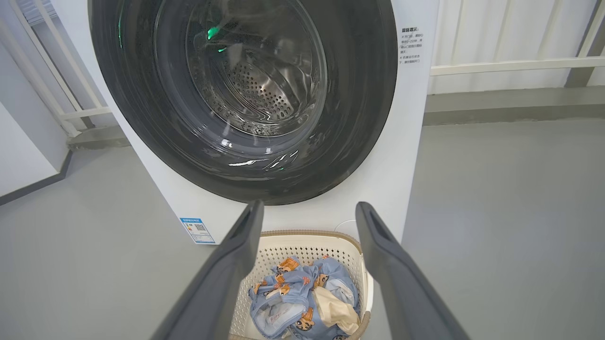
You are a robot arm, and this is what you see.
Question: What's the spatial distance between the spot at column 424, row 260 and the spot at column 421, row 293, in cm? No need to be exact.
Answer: Approximately 57 centimetres

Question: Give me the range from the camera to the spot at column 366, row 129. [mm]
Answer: Approximately 342 millimetres

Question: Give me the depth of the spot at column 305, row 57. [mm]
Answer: Approximately 371 millimetres

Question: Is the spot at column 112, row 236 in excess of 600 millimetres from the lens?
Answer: Yes

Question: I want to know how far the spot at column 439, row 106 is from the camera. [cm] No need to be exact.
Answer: Approximately 106 centimetres

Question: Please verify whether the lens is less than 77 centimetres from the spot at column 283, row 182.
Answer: Yes

